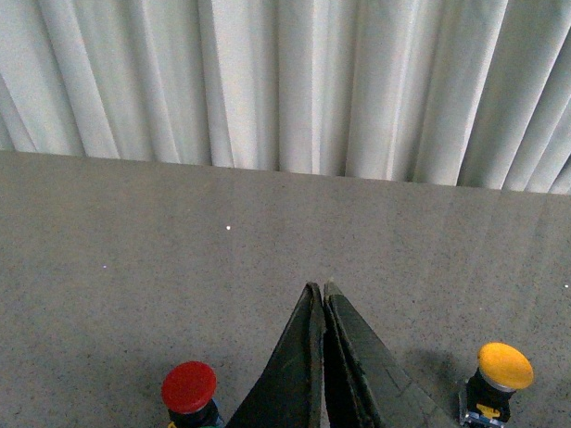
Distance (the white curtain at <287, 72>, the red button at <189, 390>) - 0.514 m.
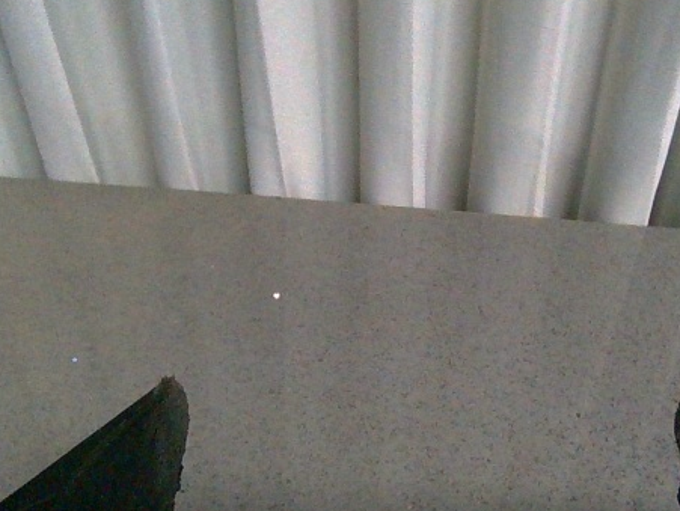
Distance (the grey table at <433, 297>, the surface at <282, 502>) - 0.253 m.
